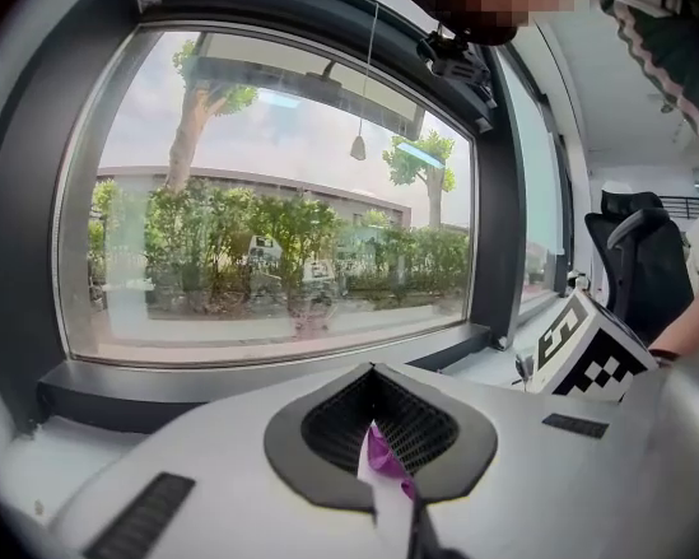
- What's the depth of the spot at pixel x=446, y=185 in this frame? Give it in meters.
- 0.413 meters.
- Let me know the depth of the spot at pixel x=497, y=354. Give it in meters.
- 0.386 meters.
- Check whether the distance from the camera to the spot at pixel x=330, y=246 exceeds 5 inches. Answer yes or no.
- Yes.
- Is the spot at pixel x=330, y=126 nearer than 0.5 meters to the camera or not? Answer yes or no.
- Yes.
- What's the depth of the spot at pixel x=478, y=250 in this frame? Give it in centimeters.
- 46.5 centimeters.
